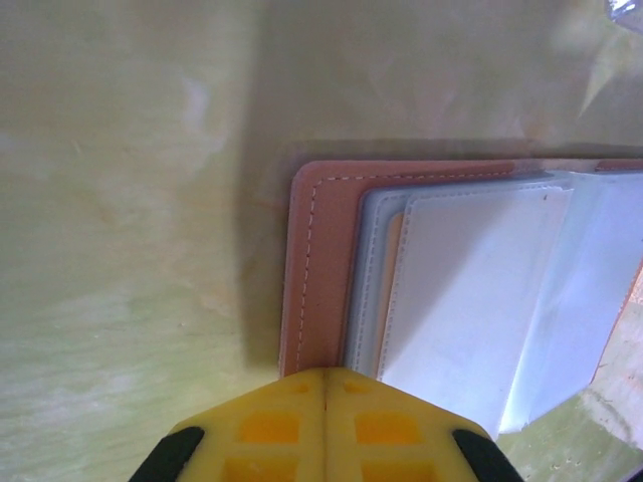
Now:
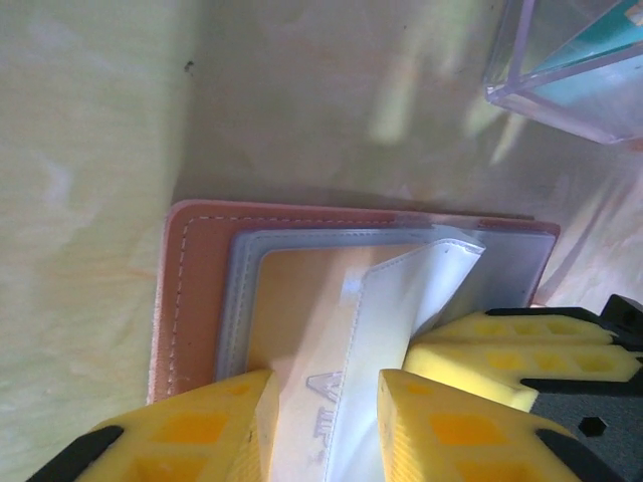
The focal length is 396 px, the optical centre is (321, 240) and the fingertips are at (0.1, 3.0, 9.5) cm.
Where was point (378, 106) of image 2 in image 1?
[495, 25]
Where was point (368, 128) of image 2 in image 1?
[484, 49]
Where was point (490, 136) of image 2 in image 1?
[608, 60]
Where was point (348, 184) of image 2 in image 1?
[462, 119]
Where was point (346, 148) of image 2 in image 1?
[462, 73]
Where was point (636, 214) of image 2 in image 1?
out of view
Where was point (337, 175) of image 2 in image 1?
[452, 107]
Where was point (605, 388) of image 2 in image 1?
out of view
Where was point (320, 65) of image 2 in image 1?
out of view
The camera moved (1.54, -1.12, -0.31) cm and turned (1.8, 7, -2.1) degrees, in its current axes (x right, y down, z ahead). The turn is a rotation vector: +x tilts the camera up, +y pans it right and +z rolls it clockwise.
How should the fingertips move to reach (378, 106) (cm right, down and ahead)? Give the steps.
Same point in image 1: (495, 25)
Lens distortion: small
Corrected for the turn = (495, 25) rotated by (-1.8, -7, 2.1) degrees = (445, 55)
Parallax in x = 445 - 378 = 67 px
Pixels from centre = 445 - 321 = 124 px
Depth = (focal length * move right - pixels from centre * move ahead) / parallax = (396 * 1.54 - 124 * (-0.31)) / 67 = (609.84 - (-38.44)) / 67 = 648.28 / 67 = 9.7 cm
Right of the camera = (x - centre x) * depth / focal length = (378 - 321) * 9.7 / 396 = 1.4 cm
Down from the camera = (y - centre y) * depth / focal length = (106 - 240) * 9.7 / 396 = -3.3 cm
Offset = (right, down, depth) - fingertips = (1.4, -3.3, 9.7) - (0.1, 3.0, 9.5) = (1.3, -6.3, 0.2) cm
Would the fingertips close on that exact spot? no
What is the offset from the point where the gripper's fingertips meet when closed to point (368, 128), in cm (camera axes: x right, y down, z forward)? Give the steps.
Same point in image 1: (484, 49)
Lens distortion: small
Corrected for the turn = (484, 49) rotated by (-1.8, -7, 2.1) degrees = (434, 77)
Parallax in x = 434 - 368 = 66 px
Pixels from centre = 434 - 321 = 113 px
Depth = (focal length * move right - pixels from centre * move ahead) / parallax = (396 * 1.54 - 113 * (-0.31)) / 66 = (609.84 - (-35.03)) / 66 = 644.87 / 66 = 9.8 cm
Right of the camera = (x - centre x) * depth / focal length = (368 - 321) * 9.8 / 396 = 1.2 cm
Down from the camera = (y - centre y) * depth / focal length = (128 - 240) * 9.8 / 396 = -2.8 cm
Offset = (right, down, depth) - fingertips = (1.2, -2.8, 9.8) - (0.1, 3.0, 9.5) = (1.1, -5.8, 0.3) cm
Would the fingertips close on that exact spot? no
